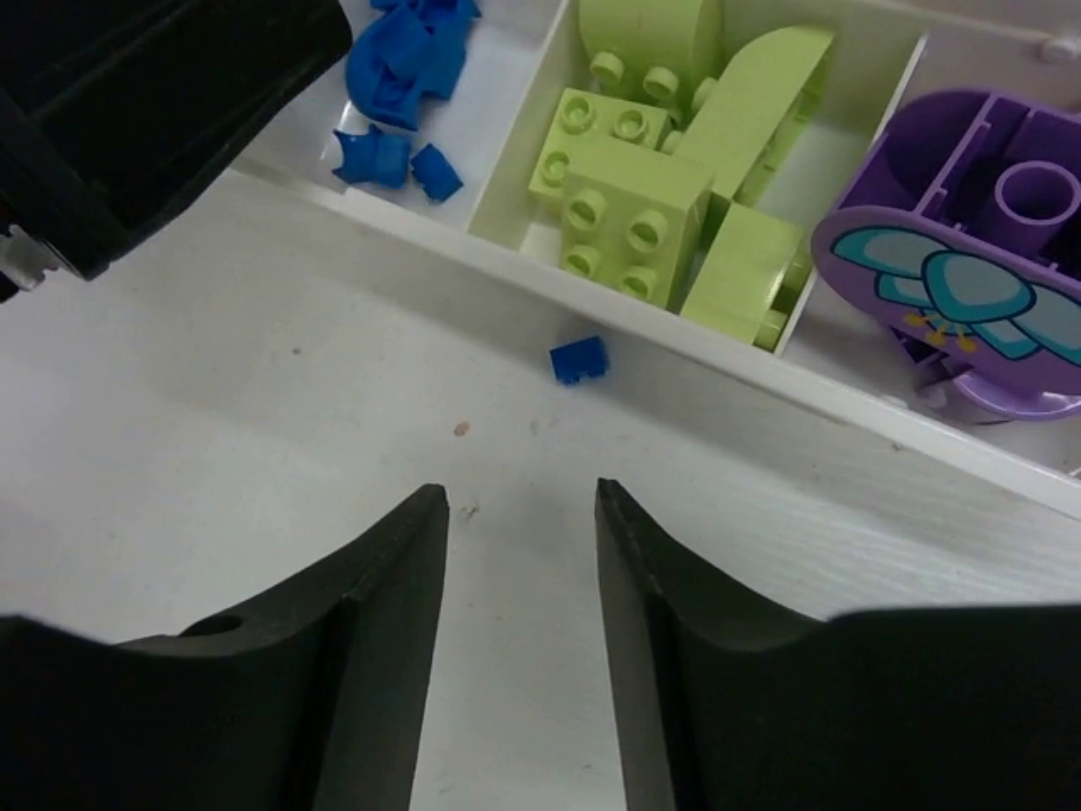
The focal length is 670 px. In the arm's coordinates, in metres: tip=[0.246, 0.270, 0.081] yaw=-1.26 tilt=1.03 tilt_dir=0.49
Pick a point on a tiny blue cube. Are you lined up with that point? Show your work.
Tiny blue cube: pixel (583, 359)
Going straight down, the gripper lands at: (583, 496)
Error right in the picture ≈ 0.003 m
Error up in the picture ≈ 0.041 m
Picture right, in the arm's axes = (cos(yaw), sin(yaw)) = (cos(-1.26), sin(-1.26)) = (0.306, -0.952)
Picture up, in the arm's axes = (-sin(yaw), cos(yaw)) = (0.952, 0.306)
Move = error right × picture right + error up × picture up = 0.003 × (0.306, -0.952) + 0.041 × (0.952, 0.306) = (0.040, 0.010) m
New position = tip + move = (0.246, 0.270) + (0.040, 0.010) = (0.286, 0.280) m
Distance to move = √(0.040² + 0.010²) = 0.041 m
Lined up (within 0.02 m)? 0.041 ≥ 0.02, so no
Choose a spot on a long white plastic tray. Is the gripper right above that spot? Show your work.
Long white plastic tray: pixel (902, 51)
Going straight down, the gripper lands at: (583, 496)
Error right in the picture ≈ 0.088 m
Error up in the picture ≈ 0.102 m
Picture right, in the arm's axes = (cos(yaw), sin(yaw)) = (cos(-1.26), sin(-1.26)) = (0.306, -0.952)
Picture up, in the arm's axes = (-sin(yaw), cos(yaw)) = (0.952, 0.306)
Move = error right × picture right + error up × picture up = 0.088 × (0.306, -0.952) + 0.102 × (0.952, 0.306) = (0.124, -0.053) m
New position = tip + move = (0.246, 0.270) + (0.124, -0.053) = (0.370, 0.217) m
Distance to move = √(0.124² + (-0.053)²) = 0.135 m
Lined up (within 0.02 m)? 0.135 ≥ 0.02, so no
